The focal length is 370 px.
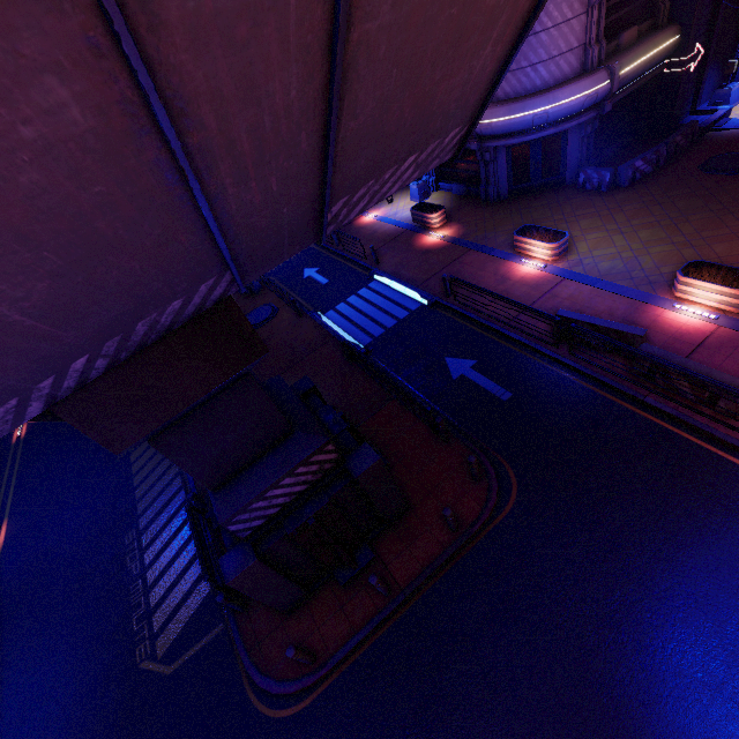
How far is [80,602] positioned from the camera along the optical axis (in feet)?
38.0

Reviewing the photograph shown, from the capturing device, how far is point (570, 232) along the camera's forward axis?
1633cm

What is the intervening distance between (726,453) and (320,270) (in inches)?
749

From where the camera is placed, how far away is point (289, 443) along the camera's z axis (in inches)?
304

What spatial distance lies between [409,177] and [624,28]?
19.1 meters

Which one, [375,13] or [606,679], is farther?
[606,679]

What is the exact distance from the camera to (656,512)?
27.6 ft

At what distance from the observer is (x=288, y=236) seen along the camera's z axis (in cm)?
495

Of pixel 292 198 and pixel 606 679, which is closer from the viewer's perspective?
pixel 292 198

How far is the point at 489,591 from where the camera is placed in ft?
27.5

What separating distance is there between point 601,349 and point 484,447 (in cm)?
491

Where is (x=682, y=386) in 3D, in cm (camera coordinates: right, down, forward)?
(820, 44, 966)

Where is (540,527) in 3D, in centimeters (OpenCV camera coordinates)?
(415, 382, 895)

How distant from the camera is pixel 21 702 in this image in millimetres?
10008

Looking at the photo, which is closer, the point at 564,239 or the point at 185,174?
the point at 185,174

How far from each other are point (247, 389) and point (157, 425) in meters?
1.55

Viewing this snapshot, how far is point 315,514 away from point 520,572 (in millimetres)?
4870

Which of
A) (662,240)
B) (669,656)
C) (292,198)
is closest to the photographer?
(292,198)

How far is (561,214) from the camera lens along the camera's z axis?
1755 cm

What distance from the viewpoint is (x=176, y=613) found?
33.9 feet

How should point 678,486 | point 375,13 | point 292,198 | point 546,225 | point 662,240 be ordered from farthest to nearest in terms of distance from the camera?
point 546,225, point 662,240, point 678,486, point 292,198, point 375,13

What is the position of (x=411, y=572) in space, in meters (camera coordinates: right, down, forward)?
(1.03, 4.93, 8.99)

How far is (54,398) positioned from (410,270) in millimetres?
15852
